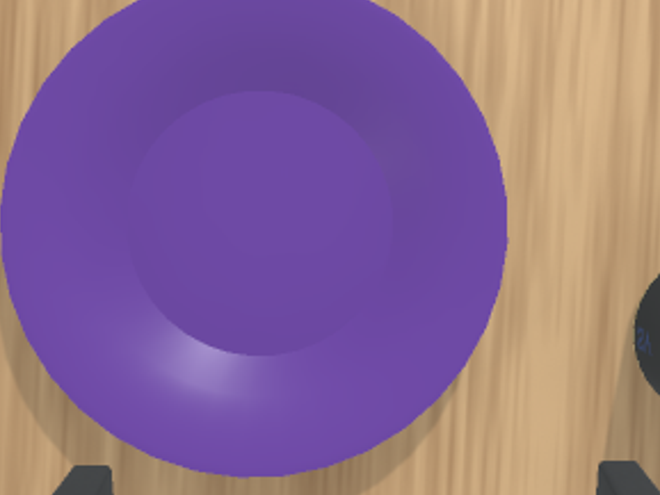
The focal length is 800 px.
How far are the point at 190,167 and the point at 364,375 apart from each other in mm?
83

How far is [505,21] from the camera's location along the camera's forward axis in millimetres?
250

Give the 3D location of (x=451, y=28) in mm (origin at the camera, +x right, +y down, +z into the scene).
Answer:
(39, -70, 250)

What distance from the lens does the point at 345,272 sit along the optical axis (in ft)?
0.82

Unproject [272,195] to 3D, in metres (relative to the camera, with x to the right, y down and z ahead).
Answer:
(-0.018, -0.017, 0.249)

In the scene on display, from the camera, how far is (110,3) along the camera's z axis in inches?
9.78

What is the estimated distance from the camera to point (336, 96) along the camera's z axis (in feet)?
0.80

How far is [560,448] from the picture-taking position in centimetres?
26.0

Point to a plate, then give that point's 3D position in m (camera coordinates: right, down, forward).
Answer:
[254,224], at (-0.023, -0.007, 0.250)

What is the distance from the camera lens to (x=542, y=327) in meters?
0.26

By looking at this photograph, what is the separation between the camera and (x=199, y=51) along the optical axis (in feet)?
0.78

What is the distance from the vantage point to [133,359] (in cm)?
24.5
